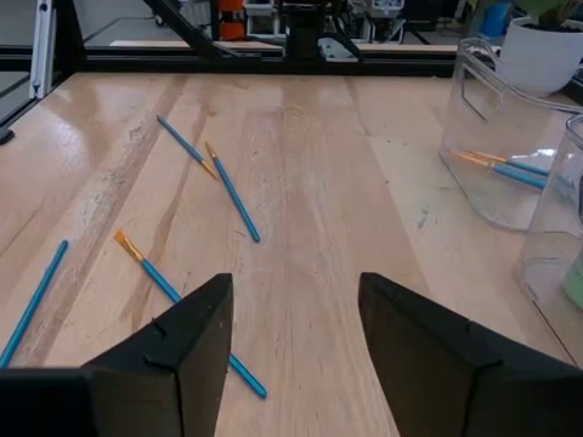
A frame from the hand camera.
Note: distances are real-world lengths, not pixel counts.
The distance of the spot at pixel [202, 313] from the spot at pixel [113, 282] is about 21.3 cm.
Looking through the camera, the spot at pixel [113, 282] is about 26.0 cm away.
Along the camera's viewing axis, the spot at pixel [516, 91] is 28.2 cm out.
